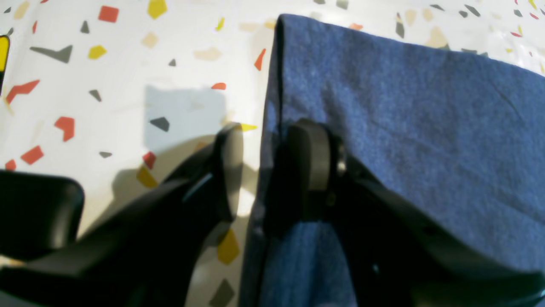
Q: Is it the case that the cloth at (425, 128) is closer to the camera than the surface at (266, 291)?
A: No.
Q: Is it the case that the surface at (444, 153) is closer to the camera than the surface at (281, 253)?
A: No.
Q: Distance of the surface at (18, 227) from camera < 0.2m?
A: Yes.
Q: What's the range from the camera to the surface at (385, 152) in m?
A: 0.130m.
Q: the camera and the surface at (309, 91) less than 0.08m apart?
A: No.
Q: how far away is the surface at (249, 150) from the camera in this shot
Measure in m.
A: 0.119m.
